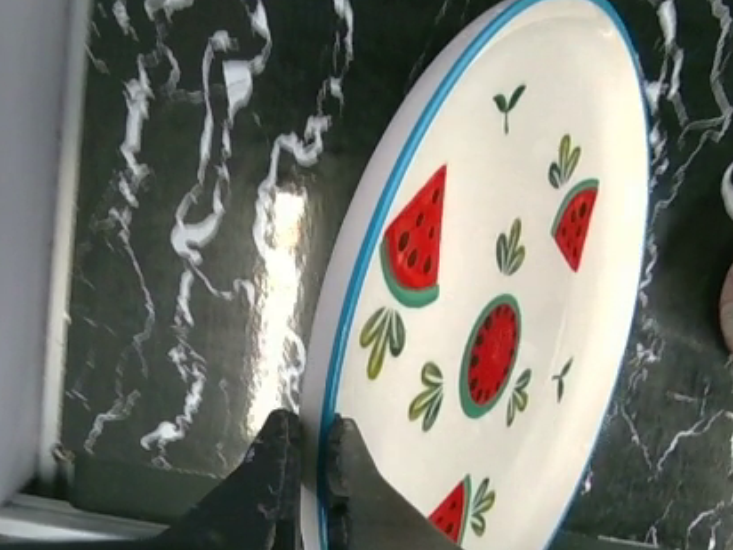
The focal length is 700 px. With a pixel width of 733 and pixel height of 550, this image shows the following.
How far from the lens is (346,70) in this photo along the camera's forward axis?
327 mm

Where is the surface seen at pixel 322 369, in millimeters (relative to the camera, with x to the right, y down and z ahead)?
(-8, 18, 132)

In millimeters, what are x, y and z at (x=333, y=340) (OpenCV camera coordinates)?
(-6, 13, 131)

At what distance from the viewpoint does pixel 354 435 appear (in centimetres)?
13.1

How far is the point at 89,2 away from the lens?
324 mm

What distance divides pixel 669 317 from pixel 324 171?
18.0 centimetres

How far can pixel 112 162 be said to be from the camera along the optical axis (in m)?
0.332

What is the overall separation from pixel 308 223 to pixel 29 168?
0.440ft

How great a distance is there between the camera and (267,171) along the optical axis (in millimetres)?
332

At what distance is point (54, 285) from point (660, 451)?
0.316m

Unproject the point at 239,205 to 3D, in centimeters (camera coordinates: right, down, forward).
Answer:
(-6.1, -3.3, 33.4)

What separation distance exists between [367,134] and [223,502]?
0.259 meters

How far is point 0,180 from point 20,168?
13 mm

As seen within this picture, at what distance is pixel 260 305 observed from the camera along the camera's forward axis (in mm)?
339

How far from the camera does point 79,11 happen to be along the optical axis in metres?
0.324

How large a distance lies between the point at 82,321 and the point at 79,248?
3.7 cm

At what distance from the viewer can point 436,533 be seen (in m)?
0.083

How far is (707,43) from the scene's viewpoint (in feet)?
1.073

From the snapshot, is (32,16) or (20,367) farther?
(20,367)
